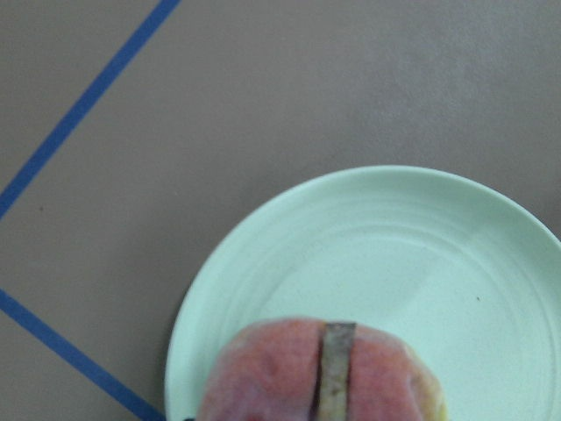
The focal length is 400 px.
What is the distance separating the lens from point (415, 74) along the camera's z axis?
244 mm

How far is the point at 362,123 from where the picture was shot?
243 millimetres

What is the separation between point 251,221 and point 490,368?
16.0 cm

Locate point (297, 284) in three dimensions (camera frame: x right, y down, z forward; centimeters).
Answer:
(1.0, 4.3, 23.0)

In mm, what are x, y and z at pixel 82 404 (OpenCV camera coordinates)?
(-118, 116, 240)

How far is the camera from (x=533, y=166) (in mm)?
241

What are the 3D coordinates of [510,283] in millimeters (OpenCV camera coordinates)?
(130, 42, 228)

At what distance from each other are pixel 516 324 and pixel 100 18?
1.004 ft

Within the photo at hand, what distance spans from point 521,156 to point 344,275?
128 millimetres

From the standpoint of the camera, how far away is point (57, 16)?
0.811 feet

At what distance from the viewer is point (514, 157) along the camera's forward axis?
24.1 cm

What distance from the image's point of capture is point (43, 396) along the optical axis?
9.45 inches

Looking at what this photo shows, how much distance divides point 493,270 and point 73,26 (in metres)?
0.289

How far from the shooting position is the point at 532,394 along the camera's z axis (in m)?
0.226

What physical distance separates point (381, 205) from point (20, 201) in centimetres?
21.4

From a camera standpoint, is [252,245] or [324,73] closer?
[252,245]

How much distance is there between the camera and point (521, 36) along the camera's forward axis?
24.4 centimetres

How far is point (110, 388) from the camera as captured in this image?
240mm

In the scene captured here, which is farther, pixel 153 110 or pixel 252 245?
pixel 153 110

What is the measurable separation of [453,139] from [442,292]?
91 millimetres
